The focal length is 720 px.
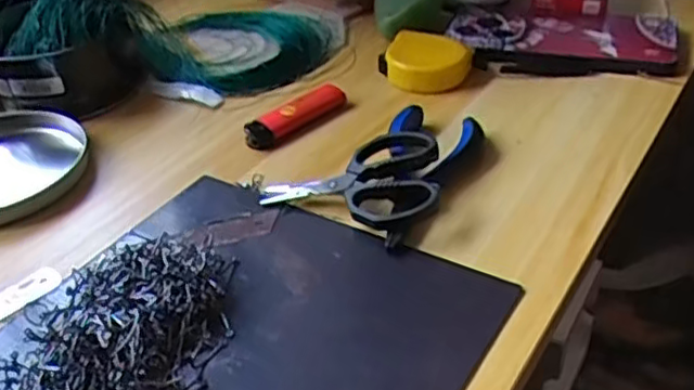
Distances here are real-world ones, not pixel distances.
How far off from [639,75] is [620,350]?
1.026 meters

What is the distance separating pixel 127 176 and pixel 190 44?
176mm

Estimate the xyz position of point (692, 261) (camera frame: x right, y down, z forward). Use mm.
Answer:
(723, 140, 1509)

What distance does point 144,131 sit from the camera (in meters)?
0.479

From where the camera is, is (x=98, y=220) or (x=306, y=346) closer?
(x=306, y=346)

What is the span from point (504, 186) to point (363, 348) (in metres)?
0.140

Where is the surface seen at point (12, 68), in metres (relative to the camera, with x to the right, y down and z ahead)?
(-0.223, -0.084, 0.481)

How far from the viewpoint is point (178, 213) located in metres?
0.404

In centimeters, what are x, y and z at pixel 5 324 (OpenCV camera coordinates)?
(-15.8, 6.0, 33.4)

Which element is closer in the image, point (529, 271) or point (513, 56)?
point (529, 271)

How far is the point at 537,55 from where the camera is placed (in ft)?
1.680

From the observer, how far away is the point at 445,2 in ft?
1.905

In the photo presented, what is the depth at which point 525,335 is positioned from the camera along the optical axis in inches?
12.47

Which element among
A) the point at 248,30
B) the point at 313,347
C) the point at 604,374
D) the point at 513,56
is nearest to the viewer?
the point at 313,347

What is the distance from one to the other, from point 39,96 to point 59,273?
0.164m

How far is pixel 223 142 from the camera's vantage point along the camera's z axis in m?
0.458

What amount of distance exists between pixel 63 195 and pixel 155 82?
0.436 feet

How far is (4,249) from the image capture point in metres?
0.388

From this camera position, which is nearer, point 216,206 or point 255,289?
point 255,289

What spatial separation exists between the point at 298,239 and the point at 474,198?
10.0 cm

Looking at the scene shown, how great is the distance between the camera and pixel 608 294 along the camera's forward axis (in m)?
1.522

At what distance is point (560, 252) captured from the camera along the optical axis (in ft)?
1.194

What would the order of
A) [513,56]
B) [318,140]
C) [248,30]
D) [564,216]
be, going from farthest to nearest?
[248,30] → [513,56] → [318,140] → [564,216]
